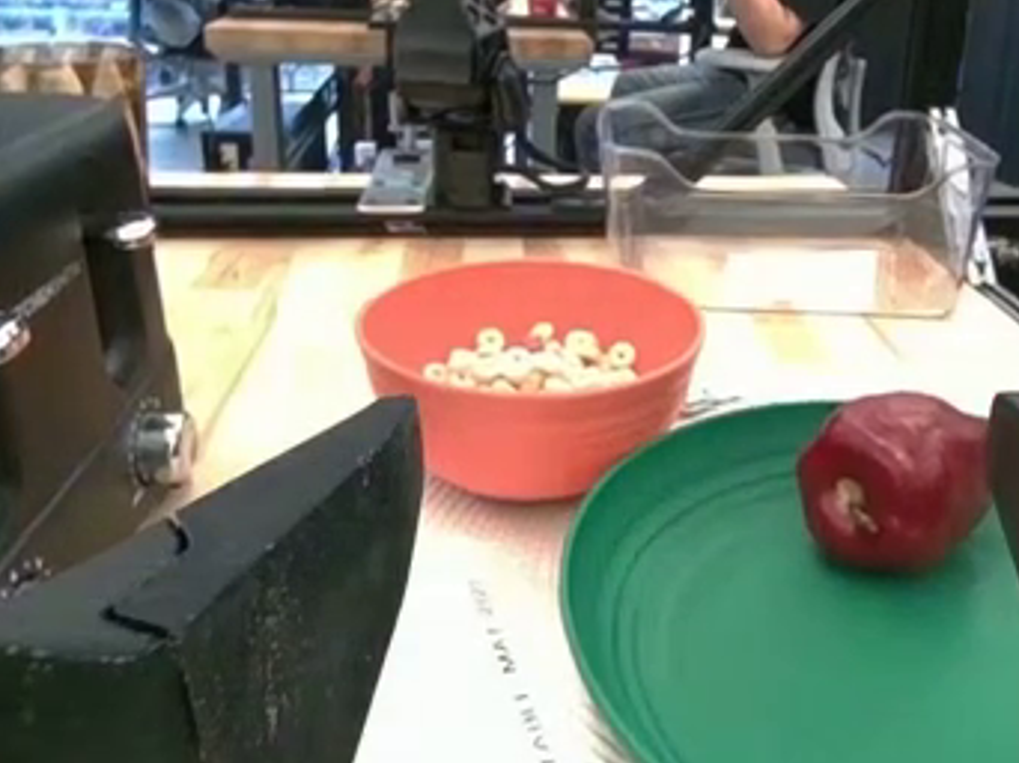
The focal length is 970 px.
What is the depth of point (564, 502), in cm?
41.1
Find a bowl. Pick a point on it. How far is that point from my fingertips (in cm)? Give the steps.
Where the fingertips would meet: at (709, 442), depth ≈ 11.0 cm
Bowl: at (522, 445), depth ≈ 36.7 cm
Forward = object depth - fingertip depth = 36.7 - 11.0 = 25.7 cm
Right of the fingertips ≈ -4.7 cm
Down from the fingertips ≈ 4.6 cm
Total distance = sqrt(forward^2 + right^2 + down^2) = sqrt(25.7^2 + (-4.7)^2 + 4.6^2) = 26.5 cm
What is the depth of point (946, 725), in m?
0.300
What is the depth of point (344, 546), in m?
0.083
